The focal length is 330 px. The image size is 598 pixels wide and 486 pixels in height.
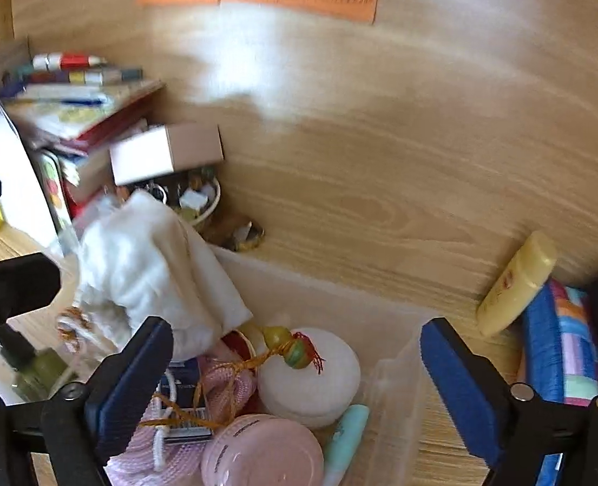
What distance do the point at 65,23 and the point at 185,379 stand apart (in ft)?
1.26

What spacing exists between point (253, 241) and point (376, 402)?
183mm

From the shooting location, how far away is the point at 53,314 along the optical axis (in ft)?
0.75

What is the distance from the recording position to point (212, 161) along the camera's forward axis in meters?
0.28

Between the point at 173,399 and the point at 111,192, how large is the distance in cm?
19.5

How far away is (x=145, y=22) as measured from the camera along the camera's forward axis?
0.753 ft

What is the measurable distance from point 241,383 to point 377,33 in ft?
0.79

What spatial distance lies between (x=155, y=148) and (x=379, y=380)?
9.11 inches

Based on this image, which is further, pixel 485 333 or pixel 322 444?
pixel 485 333

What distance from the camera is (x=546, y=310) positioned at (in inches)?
8.26

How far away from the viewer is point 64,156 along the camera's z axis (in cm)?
22.2

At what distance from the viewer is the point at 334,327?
0.21 meters

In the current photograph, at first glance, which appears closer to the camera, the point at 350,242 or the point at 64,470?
the point at 64,470

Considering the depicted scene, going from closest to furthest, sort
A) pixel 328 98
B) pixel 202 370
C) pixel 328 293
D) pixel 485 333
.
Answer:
pixel 202 370 → pixel 328 293 → pixel 328 98 → pixel 485 333

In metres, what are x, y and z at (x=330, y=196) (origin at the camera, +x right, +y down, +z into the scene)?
(0.027, -0.040, 0.286)

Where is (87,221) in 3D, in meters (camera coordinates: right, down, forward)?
(-0.161, -0.015, 0.219)

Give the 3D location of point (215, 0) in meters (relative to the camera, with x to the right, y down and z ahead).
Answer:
(-0.065, -0.187, 0.204)

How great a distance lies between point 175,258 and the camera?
0.15 meters

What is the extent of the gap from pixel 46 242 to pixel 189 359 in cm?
23.8

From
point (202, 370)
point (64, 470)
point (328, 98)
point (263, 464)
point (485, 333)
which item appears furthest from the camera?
point (485, 333)

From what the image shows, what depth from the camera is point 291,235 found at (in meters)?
0.33

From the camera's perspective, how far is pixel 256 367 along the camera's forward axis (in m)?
0.20

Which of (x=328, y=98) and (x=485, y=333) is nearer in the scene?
(x=328, y=98)
